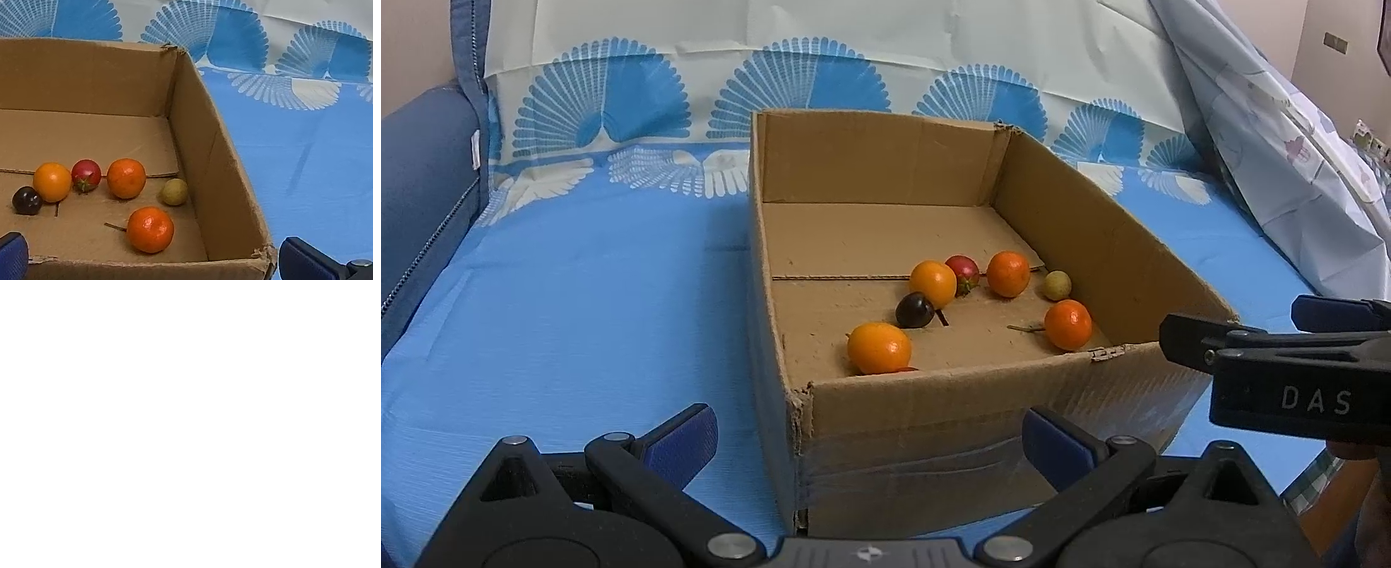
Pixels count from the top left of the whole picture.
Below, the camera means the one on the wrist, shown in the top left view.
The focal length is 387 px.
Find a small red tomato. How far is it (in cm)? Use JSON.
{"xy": [85, 174], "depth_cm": 37.3}
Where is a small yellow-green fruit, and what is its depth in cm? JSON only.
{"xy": [175, 192], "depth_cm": 36.5}
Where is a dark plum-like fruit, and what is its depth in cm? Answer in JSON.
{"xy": [26, 200], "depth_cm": 33.6}
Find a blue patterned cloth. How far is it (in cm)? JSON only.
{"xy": [365, 173], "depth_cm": 50.1}
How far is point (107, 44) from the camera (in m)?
0.46
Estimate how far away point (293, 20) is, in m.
0.73
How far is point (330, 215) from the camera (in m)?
0.42
